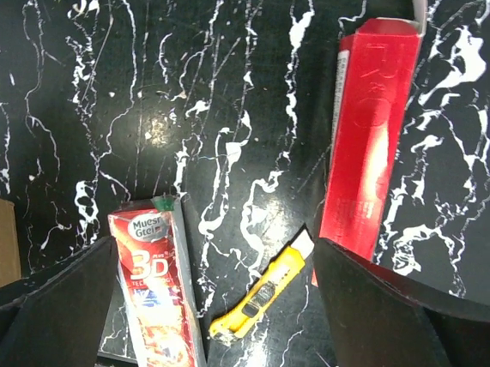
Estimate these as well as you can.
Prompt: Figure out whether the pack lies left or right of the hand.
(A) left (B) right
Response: A

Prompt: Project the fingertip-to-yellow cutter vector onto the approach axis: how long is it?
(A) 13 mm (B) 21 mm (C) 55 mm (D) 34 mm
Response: C

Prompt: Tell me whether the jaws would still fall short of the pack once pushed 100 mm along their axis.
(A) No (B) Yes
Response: A

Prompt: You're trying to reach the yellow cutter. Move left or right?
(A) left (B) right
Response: B

